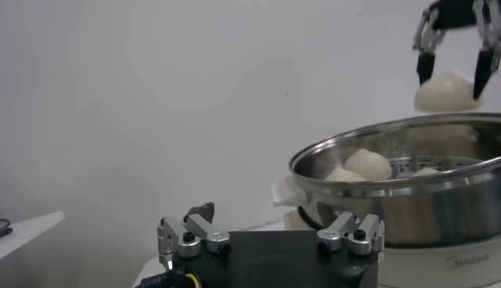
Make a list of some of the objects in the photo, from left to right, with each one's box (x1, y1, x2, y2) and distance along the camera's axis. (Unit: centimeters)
1. white electric cooker base: [283, 211, 501, 288], 24.8 cm
2. silver metal steamer pot: [289, 113, 501, 247], 23.1 cm

